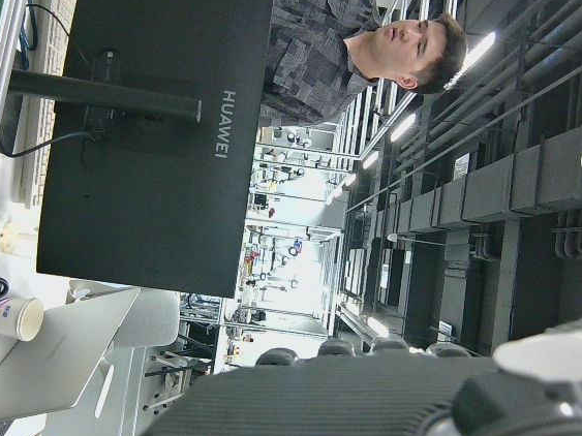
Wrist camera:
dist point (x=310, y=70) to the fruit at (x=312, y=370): no fruit in view
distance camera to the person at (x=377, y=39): 1223 millimeters
